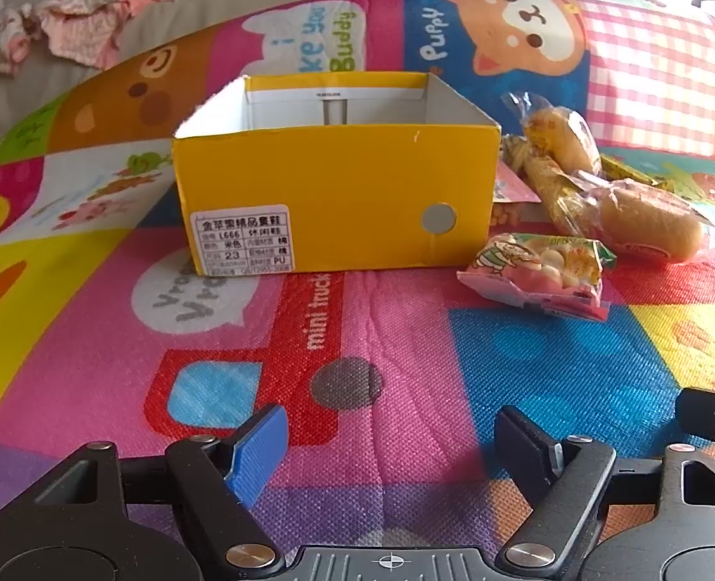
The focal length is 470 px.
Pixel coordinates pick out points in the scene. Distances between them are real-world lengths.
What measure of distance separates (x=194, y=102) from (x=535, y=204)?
1.336ft

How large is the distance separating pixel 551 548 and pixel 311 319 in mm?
217

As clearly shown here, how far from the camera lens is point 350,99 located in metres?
0.451

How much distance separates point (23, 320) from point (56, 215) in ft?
0.606

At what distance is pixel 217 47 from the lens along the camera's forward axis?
519 mm

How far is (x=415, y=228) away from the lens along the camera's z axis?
291mm

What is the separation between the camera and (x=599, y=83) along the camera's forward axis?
0.515m

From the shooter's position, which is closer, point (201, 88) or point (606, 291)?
point (606, 291)

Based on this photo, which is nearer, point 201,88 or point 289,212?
point 289,212

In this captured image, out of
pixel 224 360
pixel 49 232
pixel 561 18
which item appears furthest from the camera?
pixel 561 18

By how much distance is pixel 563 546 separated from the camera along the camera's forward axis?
0.062 meters

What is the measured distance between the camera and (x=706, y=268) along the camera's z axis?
307 millimetres

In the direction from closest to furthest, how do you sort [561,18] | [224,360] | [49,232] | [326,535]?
1. [326,535]
2. [224,360]
3. [49,232]
4. [561,18]

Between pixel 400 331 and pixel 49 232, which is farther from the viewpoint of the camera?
pixel 49 232

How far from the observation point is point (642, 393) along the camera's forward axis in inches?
8.26

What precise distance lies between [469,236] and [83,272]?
0.278m

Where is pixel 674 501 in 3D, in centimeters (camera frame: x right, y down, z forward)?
(5.5, 3.7, 6.4)

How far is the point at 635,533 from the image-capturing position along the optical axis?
0.192 ft

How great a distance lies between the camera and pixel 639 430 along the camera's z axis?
192mm

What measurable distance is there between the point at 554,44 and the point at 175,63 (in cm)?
46.7

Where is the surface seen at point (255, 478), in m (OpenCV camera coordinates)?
(-0.027, 0.049, 0.117)

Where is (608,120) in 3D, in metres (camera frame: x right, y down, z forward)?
(0.318, -0.223, 0.530)

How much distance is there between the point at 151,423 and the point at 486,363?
0.550 feet
